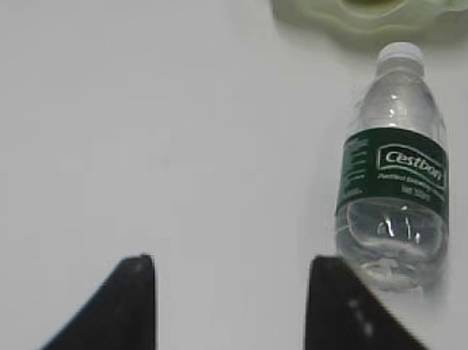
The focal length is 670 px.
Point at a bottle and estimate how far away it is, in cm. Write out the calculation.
Position in the image: (394, 194)
Edges: (342, 166), (446, 166)
Span in the image = 446 - 342 = 104 px
Real span ≈ 5.6 cm
Distance = focal length · real span / span in the image = 670 · 5.6 / 104 = 36.1 cm
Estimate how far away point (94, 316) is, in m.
0.094
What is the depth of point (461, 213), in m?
0.420
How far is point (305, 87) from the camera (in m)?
0.503
